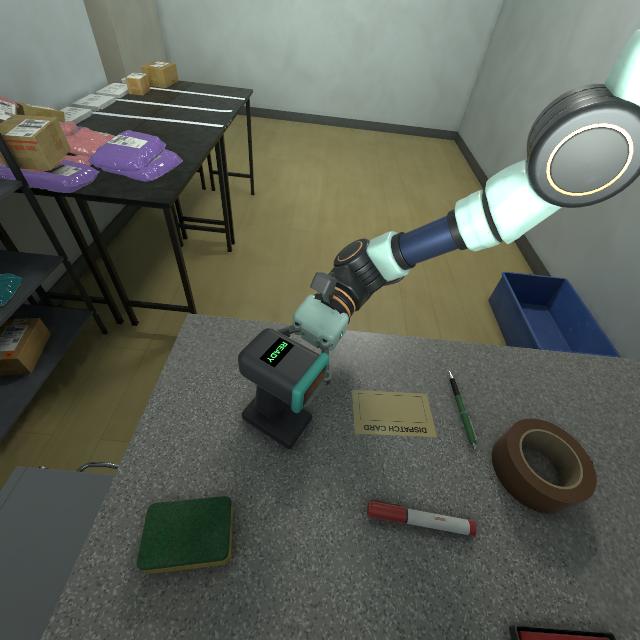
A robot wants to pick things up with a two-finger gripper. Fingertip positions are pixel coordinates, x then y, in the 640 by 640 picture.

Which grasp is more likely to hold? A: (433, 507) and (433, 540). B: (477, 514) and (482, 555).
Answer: A

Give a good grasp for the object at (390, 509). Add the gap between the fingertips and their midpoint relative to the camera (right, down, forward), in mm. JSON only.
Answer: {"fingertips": [[418, 503], [420, 537]], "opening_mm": 39, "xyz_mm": [127, 256, 440]}

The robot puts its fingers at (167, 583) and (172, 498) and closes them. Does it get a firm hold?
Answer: Yes

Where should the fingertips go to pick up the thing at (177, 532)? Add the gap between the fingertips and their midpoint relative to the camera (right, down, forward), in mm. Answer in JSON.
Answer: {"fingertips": [[185, 581], [195, 495]], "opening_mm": 88, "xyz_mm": [-152, 253, 403]}

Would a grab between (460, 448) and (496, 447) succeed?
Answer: No

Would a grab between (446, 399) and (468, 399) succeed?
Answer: Yes

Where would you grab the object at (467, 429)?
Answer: [[444, 402], [474, 402]]

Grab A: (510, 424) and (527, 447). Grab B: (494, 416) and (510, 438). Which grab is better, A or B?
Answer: A

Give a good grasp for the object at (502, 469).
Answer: [[551, 478], [579, 519]]

